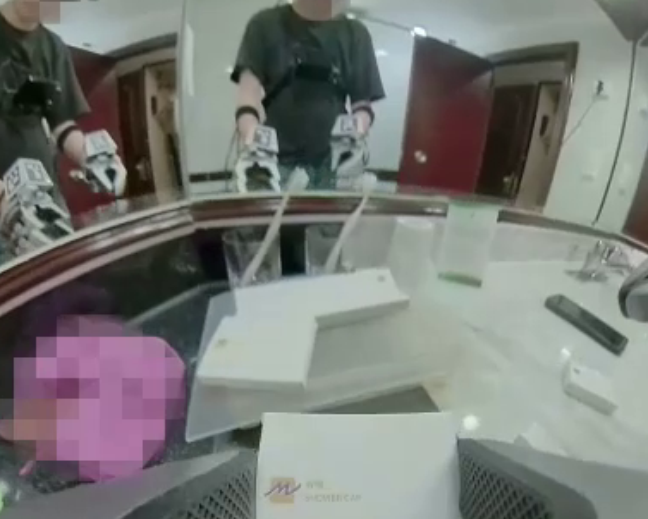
true distance the point at (580, 280) to the flat white square paper packet @ (360, 490)	82.1 centimetres
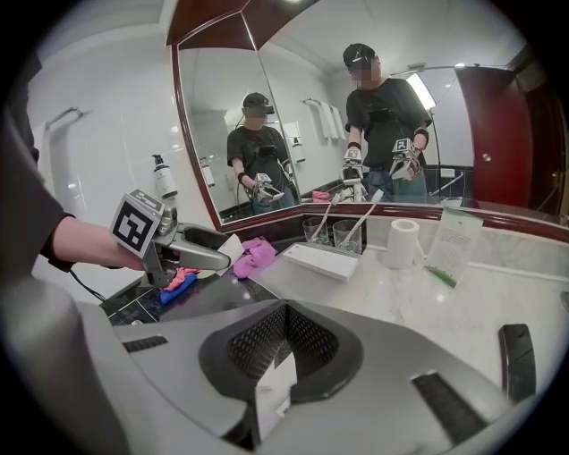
true distance the point at (284, 207) to the point at (322, 193)	64.1 centimetres
